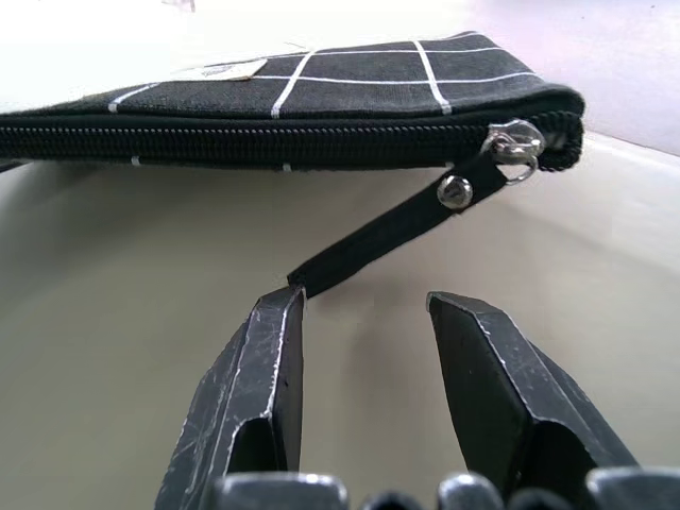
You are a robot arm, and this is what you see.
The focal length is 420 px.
* **viewer distance to point x=274, y=72:** 0.138 m.
* **viewer distance to point x=179, y=140:** 0.102 m.
* **distance from camera to point x=298, y=88:** 0.121 m.
* **point x=513, y=326 depth value:** 0.073 m.
* **measured depth of point x=300, y=130:** 0.096 m.
* **point x=455, y=152 depth:** 0.094 m.
* **point x=451, y=329 / point x=274, y=72 distance:** 0.102 m.
* **Distance (point x=298, y=88, point x=455, y=152):** 0.053 m.
